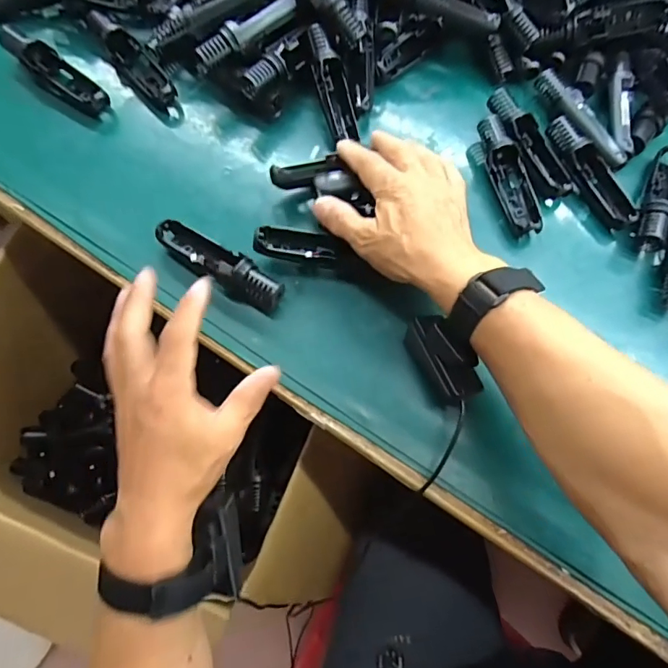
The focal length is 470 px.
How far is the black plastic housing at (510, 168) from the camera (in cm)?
44.0
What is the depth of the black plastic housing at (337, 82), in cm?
45.1
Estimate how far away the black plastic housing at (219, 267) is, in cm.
40.1
